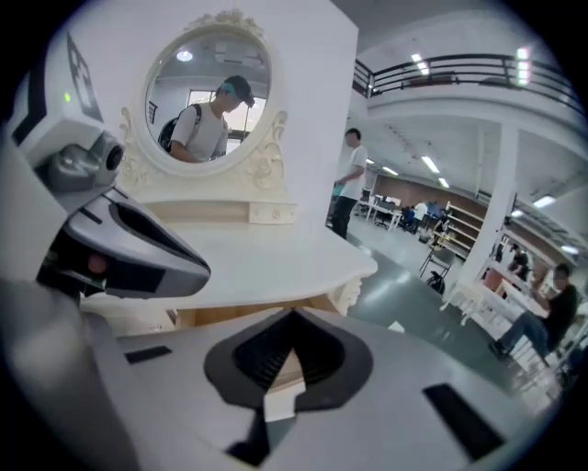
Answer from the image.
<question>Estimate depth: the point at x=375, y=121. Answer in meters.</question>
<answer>Its depth is about 2.084 m.</answer>
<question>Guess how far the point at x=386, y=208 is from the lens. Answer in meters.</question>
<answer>Maybe 4.463 m.</answer>
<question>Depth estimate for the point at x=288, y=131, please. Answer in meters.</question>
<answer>0.466 m.</answer>
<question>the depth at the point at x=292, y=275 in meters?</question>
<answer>Close to 0.260 m.</answer>
